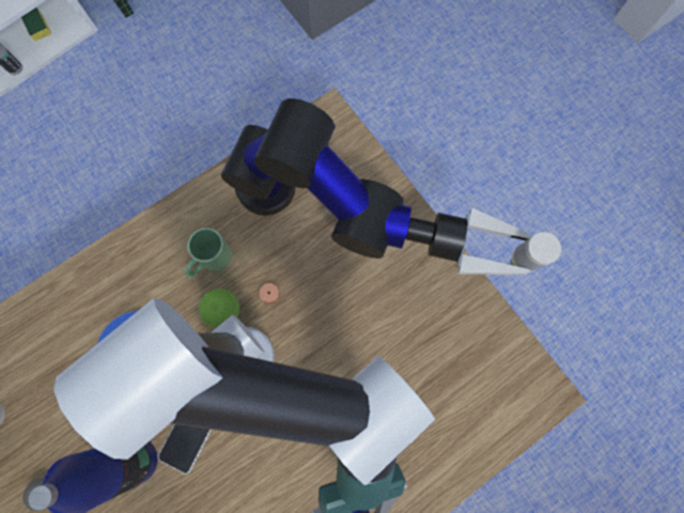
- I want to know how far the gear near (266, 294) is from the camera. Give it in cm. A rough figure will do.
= 103
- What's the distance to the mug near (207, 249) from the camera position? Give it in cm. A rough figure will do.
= 106
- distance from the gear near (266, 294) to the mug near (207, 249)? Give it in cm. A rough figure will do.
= 16
